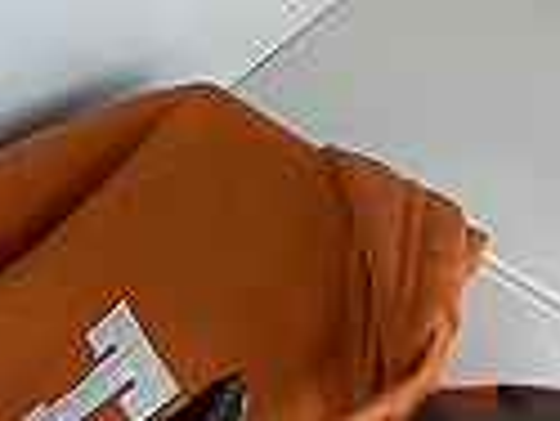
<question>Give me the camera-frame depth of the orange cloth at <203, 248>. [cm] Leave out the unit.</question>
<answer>20.5</answer>
